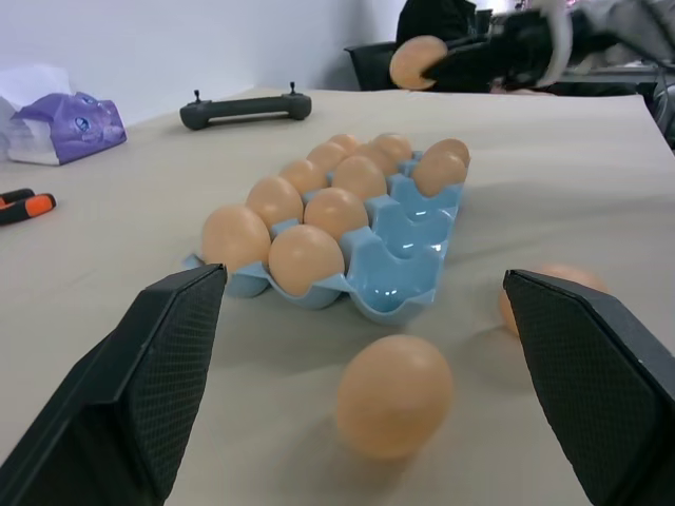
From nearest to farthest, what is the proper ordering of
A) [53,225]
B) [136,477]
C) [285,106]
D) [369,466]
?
[136,477] → [369,466] → [53,225] → [285,106]

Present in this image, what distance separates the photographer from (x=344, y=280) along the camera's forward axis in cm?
20.4

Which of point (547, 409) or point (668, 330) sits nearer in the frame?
point (547, 409)

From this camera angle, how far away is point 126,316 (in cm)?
7.1

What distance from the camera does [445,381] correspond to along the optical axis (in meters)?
0.15

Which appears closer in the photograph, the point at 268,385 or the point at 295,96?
the point at 268,385

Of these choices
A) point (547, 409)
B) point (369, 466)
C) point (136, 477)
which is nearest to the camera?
point (136, 477)

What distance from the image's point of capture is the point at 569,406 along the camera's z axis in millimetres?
75

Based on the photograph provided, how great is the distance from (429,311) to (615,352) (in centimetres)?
16.5

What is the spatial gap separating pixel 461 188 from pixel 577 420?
25.4 cm

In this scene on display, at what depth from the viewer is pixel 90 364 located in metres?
0.06

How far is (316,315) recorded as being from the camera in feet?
0.76

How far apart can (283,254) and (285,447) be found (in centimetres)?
9.2

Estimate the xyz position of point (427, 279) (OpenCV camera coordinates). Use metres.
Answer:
(0.049, 0.014, 0.220)

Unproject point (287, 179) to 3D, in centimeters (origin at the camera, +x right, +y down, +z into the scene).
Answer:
(-3.2, -5.1, 28.1)

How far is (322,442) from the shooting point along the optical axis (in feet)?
0.52

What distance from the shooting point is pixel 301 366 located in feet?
0.65

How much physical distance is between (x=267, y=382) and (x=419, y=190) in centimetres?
19.2

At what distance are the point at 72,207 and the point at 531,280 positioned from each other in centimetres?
43.1

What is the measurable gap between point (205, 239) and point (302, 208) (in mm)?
64

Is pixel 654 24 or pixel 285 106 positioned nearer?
pixel 654 24

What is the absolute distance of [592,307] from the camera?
2.81 inches

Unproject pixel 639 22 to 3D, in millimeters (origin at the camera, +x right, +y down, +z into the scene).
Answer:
(201, -153, 268)
